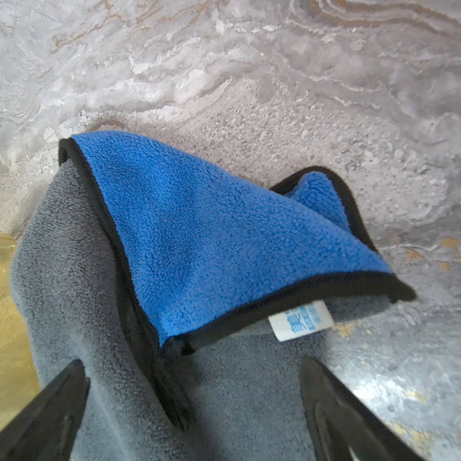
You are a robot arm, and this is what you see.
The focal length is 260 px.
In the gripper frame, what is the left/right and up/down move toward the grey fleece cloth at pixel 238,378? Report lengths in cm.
right 2.4 cm, down 5.6 cm

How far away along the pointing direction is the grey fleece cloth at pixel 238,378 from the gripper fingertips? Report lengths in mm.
approximately 38 mm

